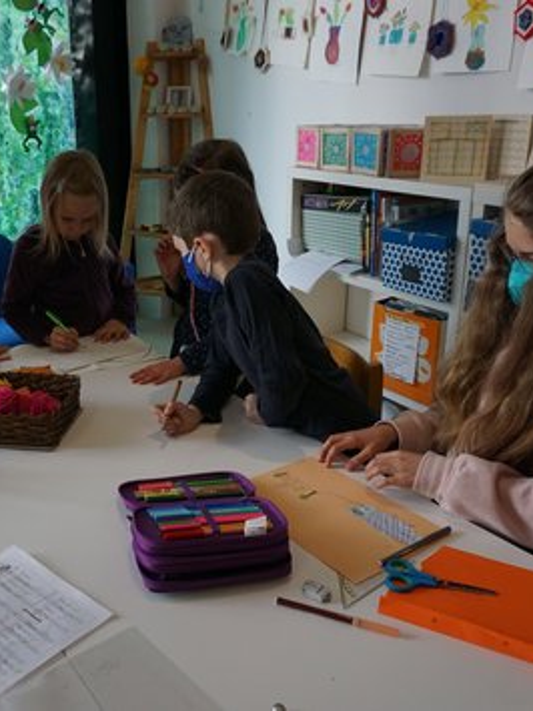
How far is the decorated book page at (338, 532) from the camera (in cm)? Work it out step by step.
Opposite edges: (285, 464), (378, 587)
Real size ~ 21.7 cm
Apparent size = sqrt((378 - 285)**2 + (587 - 464)**2) = 154 px
Focal length ~ 730 px
Distance from the camera = focal length * real size / apparent size = 730 * 21.7 / 154 = 102.9 cm
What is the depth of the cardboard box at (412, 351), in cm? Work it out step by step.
Opposite edges: (407, 301), (407, 399)
Real size ~ 30.1 cm
Apparent size = 399 - 301 = 98 px
Distance from the camera = focal length * real size / apparent size = 730 * 30.1 / 98 = 224.2 cm
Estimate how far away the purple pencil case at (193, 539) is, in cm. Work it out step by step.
Opposite edges: (128, 531), (289, 531)
Real size ~ 19.6 cm
Apparent size = 289 - 128 = 161 px
Distance from the camera = focal length * real size / apparent size = 730 * 19.6 / 161 = 88.9 cm
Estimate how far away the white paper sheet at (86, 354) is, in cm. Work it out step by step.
Opposite edges: (2, 363), (151, 348)
Real size ~ 37.2 cm
Apparent size = sqrt((151 - 2)**2 + (363 - 348)**2) = 150 px
Distance from the camera = focal length * real size / apparent size = 730 * 37.2 / 150 = 181.0 cm
